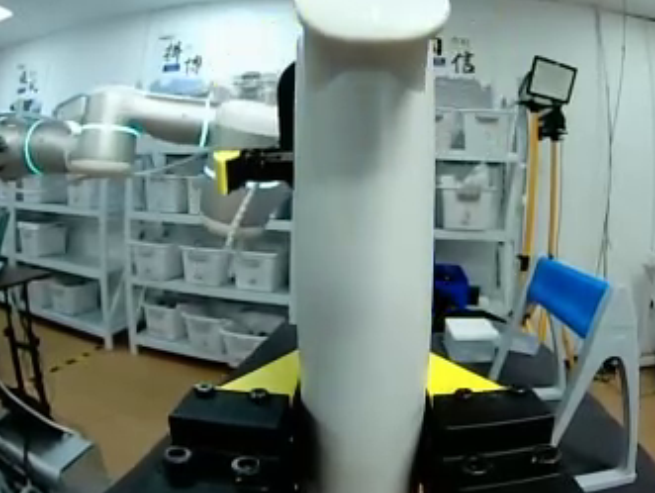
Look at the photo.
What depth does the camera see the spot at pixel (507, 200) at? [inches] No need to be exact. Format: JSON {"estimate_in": 94}
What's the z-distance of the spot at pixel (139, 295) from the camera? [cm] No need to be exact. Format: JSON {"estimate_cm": 273}
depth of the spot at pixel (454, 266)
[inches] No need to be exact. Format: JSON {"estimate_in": 100}
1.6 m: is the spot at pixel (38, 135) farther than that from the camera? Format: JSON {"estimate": false}
